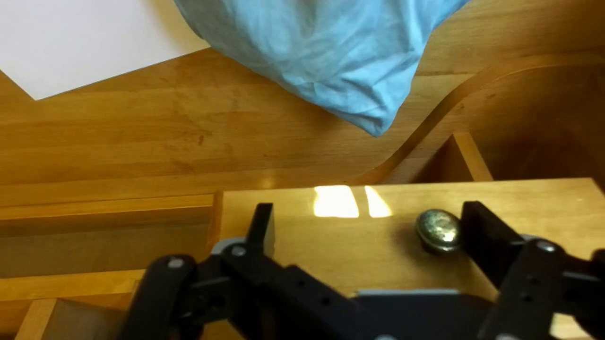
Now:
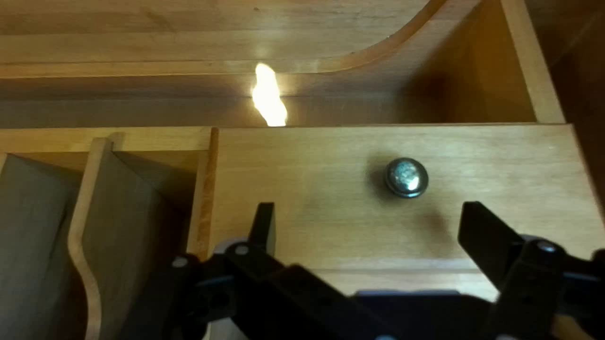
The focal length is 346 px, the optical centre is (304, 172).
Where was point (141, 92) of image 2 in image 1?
[160, 222]
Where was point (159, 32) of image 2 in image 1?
[182, 174]
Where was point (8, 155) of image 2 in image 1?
[57, 299]
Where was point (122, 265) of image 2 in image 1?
out of view
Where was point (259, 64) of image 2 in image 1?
hidden
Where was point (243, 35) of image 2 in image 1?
[253, 173]
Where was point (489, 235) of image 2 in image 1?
on the gripper
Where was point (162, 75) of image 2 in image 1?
[182, 208]
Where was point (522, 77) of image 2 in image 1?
hidden
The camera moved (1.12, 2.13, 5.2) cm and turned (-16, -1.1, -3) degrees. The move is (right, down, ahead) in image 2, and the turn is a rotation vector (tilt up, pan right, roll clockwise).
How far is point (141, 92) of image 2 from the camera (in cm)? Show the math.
Same point in image 1: (160, 222)
Lens distortion: small
With the camera's turn undone = (160, 222) rotated by (16, 1.1, 3) degrees = (168, 117)
Parallax in x = 168 − 141 = 27 px
Pixels from centre = 168 − 304 = -136 px
Depth = (focal length × move right − pixels from centre × move ahead) / parallax = (346 × 1.12 − (-136) × 5.2) / 27 = (387.52 − (-707.2)) / 27 = 1094.72 / 27 = 40.5 cm
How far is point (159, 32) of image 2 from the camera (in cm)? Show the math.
Same point in image 1: (182, 174)
Lens distortion: small
With the camera's turn undone = (182, 174) rotated by (16, 1.1, 3) degrees = (187, 69)
Parallax in y = 69 − 32 = 37 px
Pixels from centre = 69 − 172 = -103 px
Depth = (focal length × move down − pixels from centre × move ahead) / parallax = (346 × 2.13 − (-103) × 5.2) / 37 = (736.98 − (-535.6)) / 37 = 1272.58 / 37 = 34.4 cm
